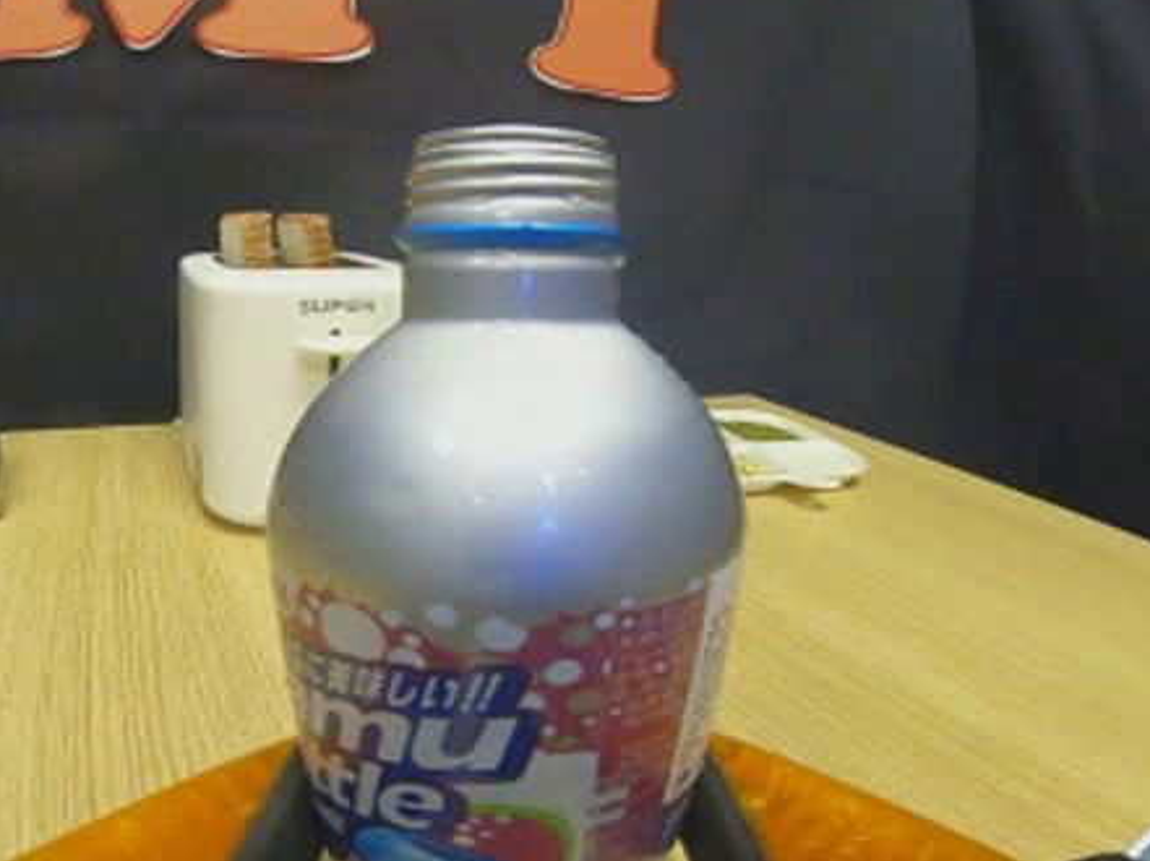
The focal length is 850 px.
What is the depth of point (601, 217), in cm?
10.6
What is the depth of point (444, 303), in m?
0.108
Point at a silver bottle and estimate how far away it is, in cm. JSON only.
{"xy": [507, 497], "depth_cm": 9.5}
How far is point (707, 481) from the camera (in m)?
0.106
